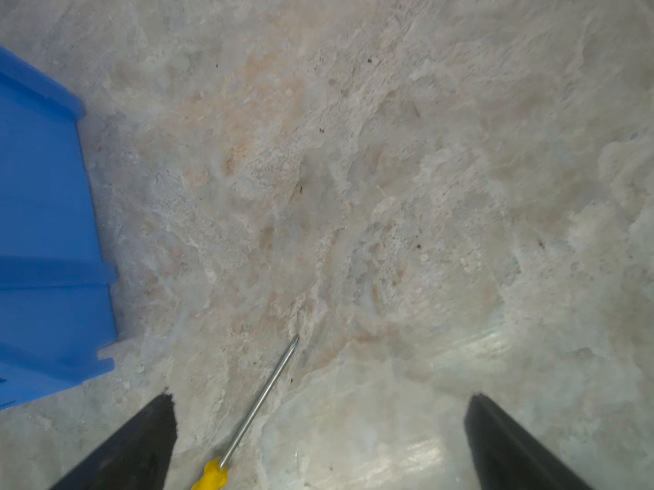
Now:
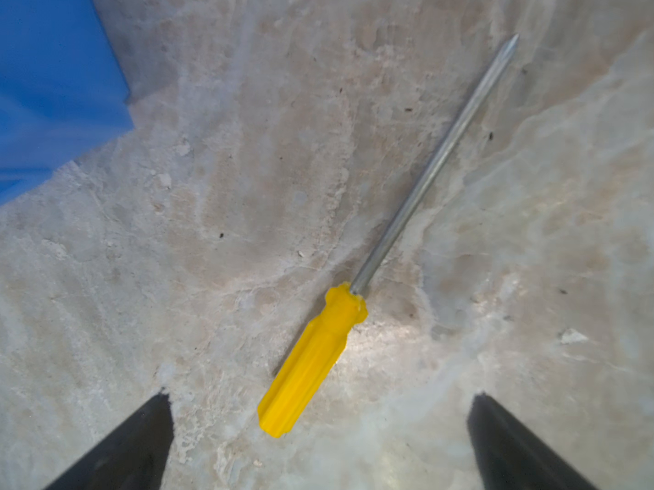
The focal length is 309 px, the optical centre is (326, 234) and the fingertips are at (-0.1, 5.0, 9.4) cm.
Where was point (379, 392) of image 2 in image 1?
out of view
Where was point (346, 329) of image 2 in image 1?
out of view
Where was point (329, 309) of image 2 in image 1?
[205, 477]
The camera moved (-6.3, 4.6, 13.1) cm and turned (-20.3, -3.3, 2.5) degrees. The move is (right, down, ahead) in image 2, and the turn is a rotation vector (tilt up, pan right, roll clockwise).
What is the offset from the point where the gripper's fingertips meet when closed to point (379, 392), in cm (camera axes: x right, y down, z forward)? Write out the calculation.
Same point in image 1: out of view, so can't triangulate
Depth by eye ~ 13.7 cm
Right of the camera ~ 2.4 cm
Down from the camera ~ 6.6 cm
Offset = (right, down, depth) - fingertips = (2.4, 6.6, 13.7) - (-0.1, 5.0, 9.4) = (2.5, 1.6, 4.3) cm
Would the fingertips close on that exact spot? no
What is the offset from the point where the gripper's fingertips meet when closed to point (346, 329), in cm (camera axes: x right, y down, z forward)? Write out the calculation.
Same point in image 1: out of view, so can't triangulate
Depth by eye ~ 12.2 cm
Right of the camera ~ 0.8 cm
Down from the camera ~ 3.5 cm
Offset = (right, down, depth) - fingertips = (0.8, 3.5, 12.2) - (-0.1, 5.0, 9.4) = (0.9, -1.5, 2.8) cm
Would the fingertips close on that exact spot? no
